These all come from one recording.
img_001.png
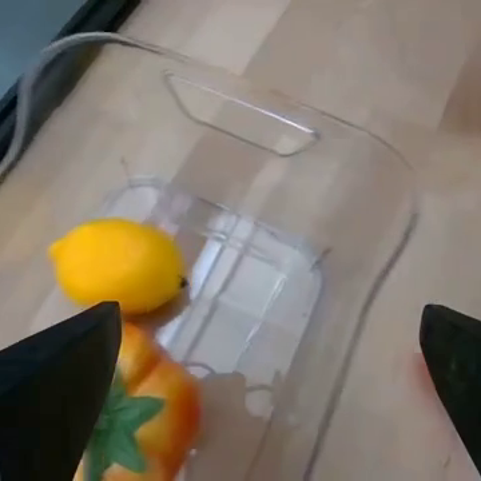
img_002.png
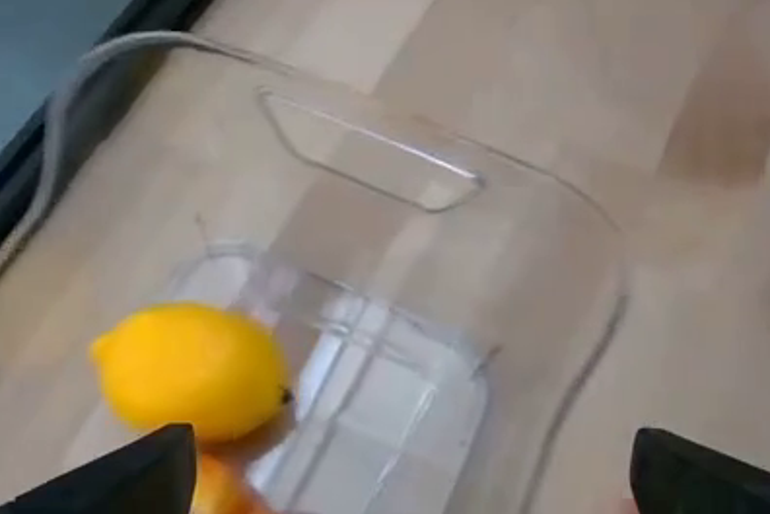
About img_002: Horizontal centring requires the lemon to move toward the right.
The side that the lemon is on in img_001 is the left.
